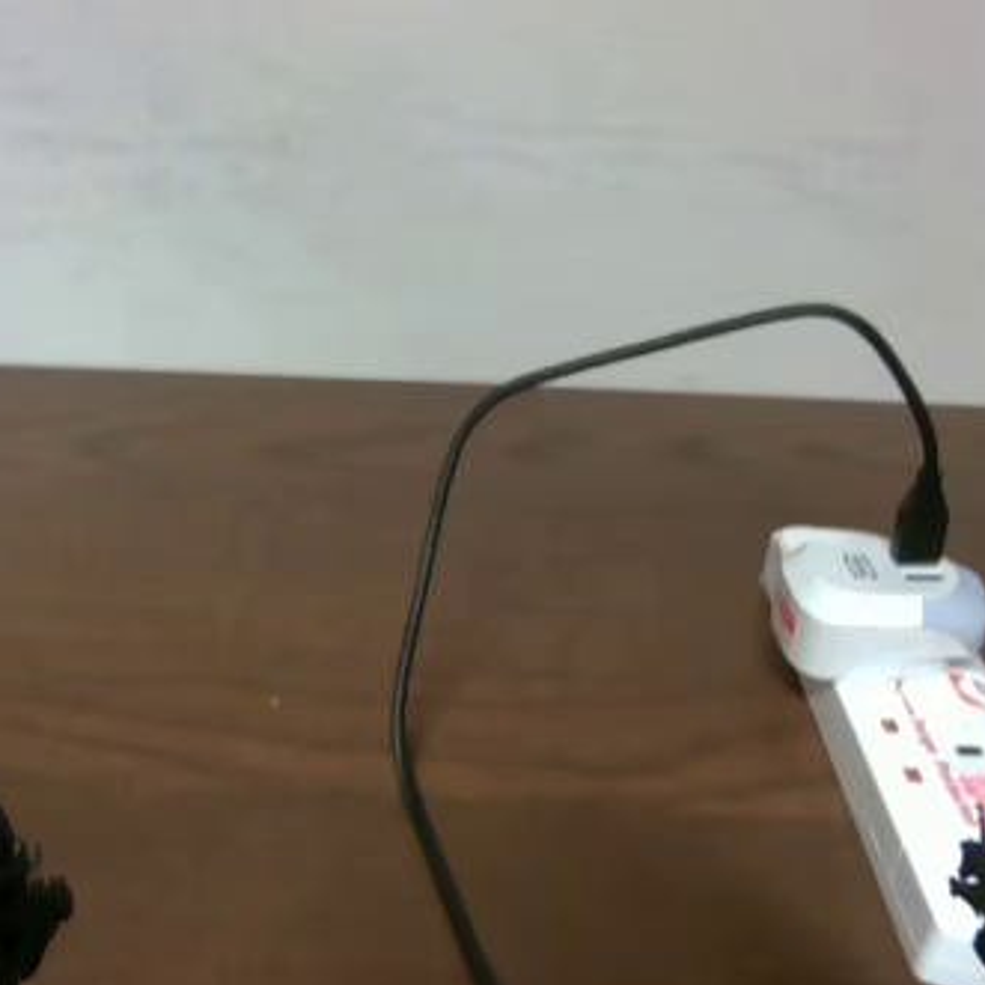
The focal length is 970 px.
If the gripper moves 30 cm in the direction it points, is it still short of the charger seen at 406,656, or not? (yes/no)
no
The power strip seen at 929,778 on the left side of the tool? (yes/no)
no
Which way should I jog the tool to line it up with the charger seen at 406,656, left or right? Answer in a sentence.
To center on the charger seen at 406,656, the arm must translate left.
If the end effector travels 50 cm straight along where it's pointed, does it stop short of the white adapter seen at 852,596? (yes/no)
no
Is the gripper to the left of the white adapter seen at 852,596 in the image? (yes/no)
yes
